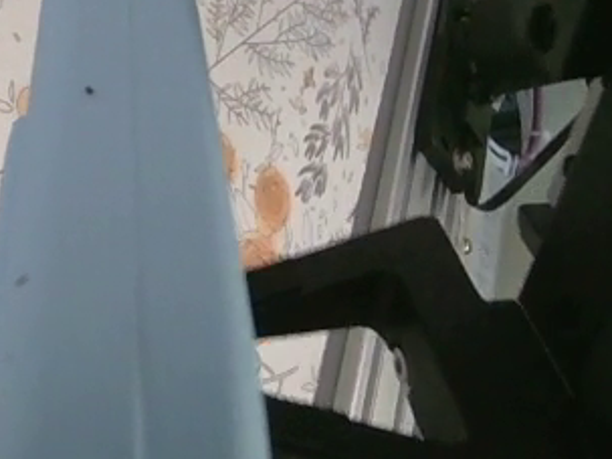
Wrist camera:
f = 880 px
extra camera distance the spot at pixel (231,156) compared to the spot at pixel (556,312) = 22 centimeters.
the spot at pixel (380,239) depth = 18 centimeters.
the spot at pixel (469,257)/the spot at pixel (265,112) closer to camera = The spot at pixel (265,112).
